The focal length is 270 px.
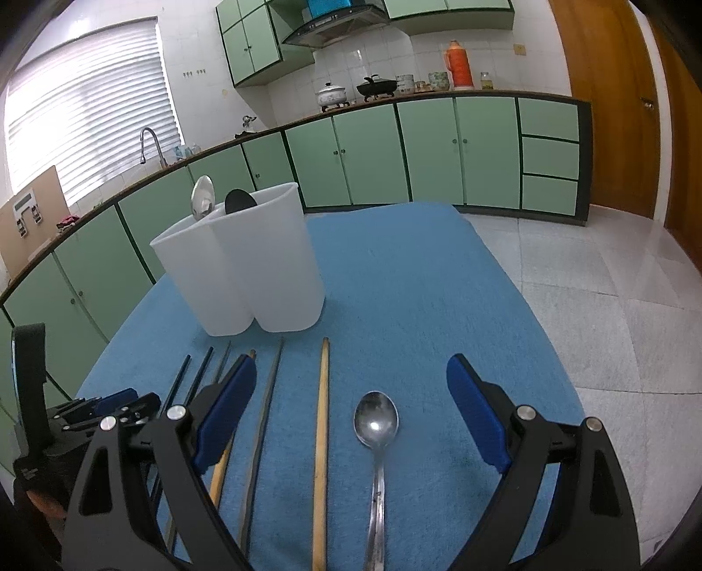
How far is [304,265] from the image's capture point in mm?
226

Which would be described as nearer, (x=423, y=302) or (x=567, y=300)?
(x=423, y=302)

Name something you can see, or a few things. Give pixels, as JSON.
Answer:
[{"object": "wooden door", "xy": [610, 101]}, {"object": "tiled floor", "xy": [592, 286]}]

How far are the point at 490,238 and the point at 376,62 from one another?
1.662 meters

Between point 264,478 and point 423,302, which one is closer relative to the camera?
point 264,478

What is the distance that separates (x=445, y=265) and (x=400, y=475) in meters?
0.220

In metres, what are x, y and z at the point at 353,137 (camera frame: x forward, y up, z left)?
(1.621, 1.014, -0.004)

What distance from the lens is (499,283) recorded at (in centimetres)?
24.0

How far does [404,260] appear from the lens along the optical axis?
1.020 ft

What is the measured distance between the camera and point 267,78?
189.4cm

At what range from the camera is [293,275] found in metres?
0.219

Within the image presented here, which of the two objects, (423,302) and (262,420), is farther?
(423,302)

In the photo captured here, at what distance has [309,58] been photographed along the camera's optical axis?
166.5 cm

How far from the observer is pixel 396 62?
1526 millimetres

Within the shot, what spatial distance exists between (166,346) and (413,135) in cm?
164.5

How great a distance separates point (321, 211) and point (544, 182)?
5.520 feet

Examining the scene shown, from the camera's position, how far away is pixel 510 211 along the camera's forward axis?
1.413m

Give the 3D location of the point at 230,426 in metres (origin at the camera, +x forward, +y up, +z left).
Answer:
(0.080, -0.050, 0.044)
